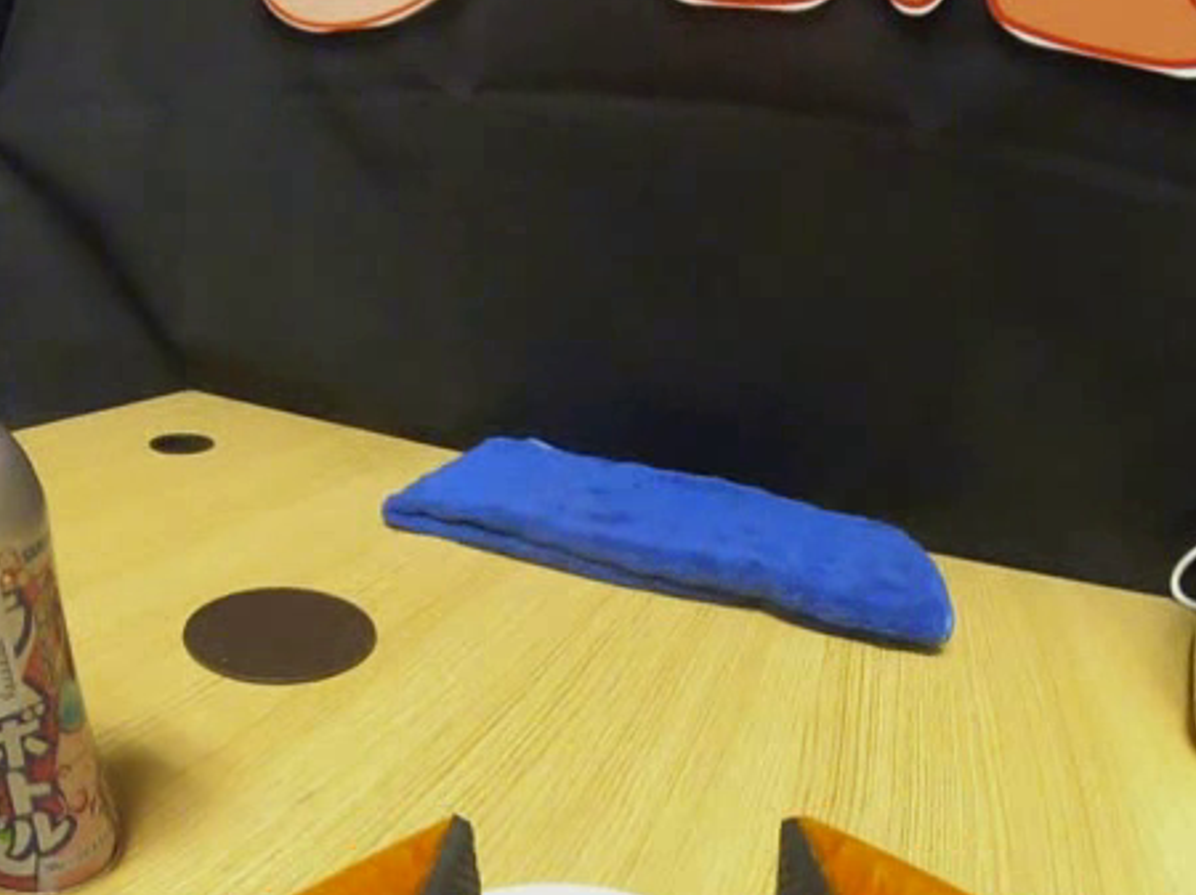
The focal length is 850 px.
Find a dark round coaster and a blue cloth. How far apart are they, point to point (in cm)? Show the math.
Dark round coaster: at (275, 636), depth ~ 39.7 cm
Blue cloth: at (652, 529), depth ~ 54.1 cm
Offset in the image plane ~ 20.1 cm
Depth offset = 54.1 - 39.7 = 14.4 cm
Total distance = sqrt(offset in the image plane**2 + depth offset**2) = sqrt(20.1**2 + 14.4**2) = 24.7 cm
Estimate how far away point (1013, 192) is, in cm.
46.4
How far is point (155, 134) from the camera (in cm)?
70.1
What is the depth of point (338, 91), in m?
0.62
